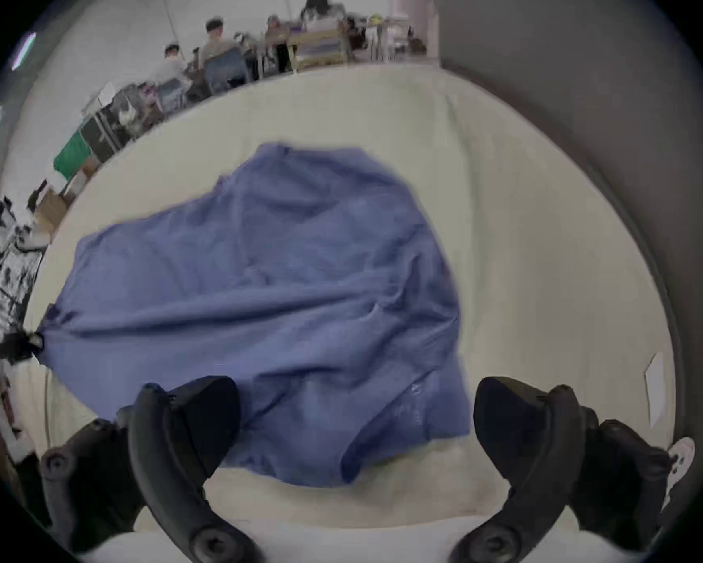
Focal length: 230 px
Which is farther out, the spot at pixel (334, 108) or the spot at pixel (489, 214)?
spot at pixel (334, 108)
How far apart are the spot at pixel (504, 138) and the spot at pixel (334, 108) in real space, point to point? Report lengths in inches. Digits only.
12.2
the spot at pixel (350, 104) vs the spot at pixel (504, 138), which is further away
spot at pixel (350, 104)
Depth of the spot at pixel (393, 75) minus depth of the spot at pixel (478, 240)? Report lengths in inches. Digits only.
10.4
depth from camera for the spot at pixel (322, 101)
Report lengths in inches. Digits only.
14.6
